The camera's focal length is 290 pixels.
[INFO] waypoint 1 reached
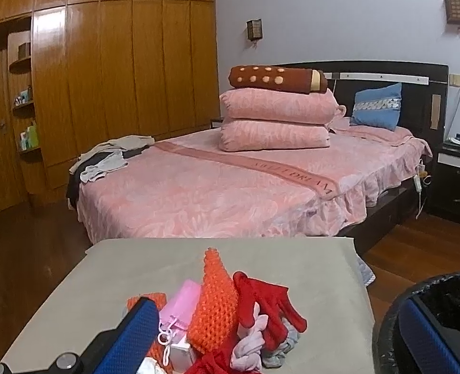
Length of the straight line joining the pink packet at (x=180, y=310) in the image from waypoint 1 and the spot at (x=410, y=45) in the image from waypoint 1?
approx 92.0in
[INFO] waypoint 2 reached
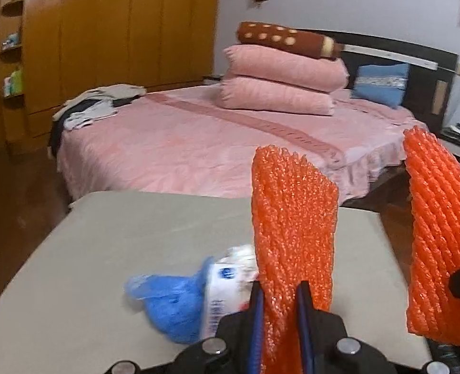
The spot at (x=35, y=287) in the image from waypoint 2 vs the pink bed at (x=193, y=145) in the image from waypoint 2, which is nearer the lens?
Pretty sure it's the spot at (x=35, y=287) in the image from waypoint 2.
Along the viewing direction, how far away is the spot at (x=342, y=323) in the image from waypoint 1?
Close to 13.8in.
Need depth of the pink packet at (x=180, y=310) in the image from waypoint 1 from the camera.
Looks like 12.6in.
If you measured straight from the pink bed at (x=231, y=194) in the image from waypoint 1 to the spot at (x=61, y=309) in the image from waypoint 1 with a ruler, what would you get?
Best guess: 26.9in.
